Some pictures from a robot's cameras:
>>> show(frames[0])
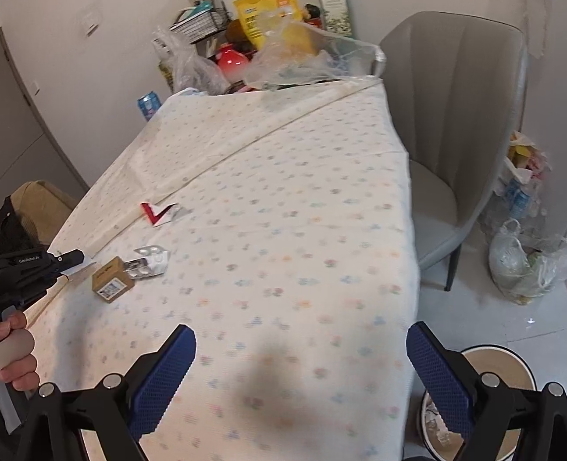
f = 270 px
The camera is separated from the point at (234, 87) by 68.4 cm.
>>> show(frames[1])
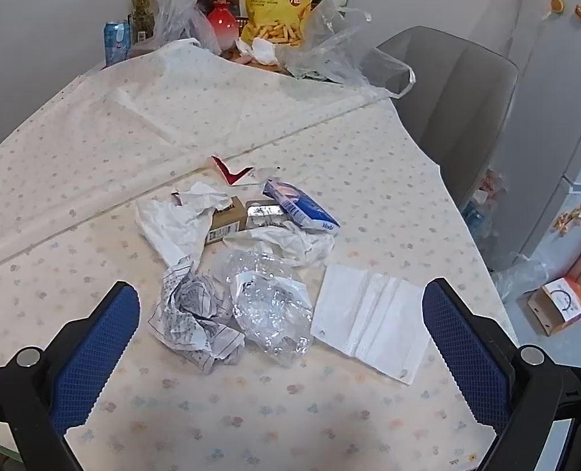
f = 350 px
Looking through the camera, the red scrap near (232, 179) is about 40.9 cm away.
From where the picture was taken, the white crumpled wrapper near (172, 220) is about 29.5 cm away.
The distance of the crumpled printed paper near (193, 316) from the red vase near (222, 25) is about 79.5 cm.
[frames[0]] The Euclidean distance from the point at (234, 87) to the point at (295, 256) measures 64.6 cm.
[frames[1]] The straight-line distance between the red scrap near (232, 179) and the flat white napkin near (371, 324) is 23.4 cm.
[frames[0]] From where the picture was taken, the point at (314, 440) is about 12.5 cm away.
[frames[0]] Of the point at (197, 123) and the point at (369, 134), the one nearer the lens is the point at (369, 134).
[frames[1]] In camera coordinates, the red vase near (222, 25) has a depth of 76.2 cm.
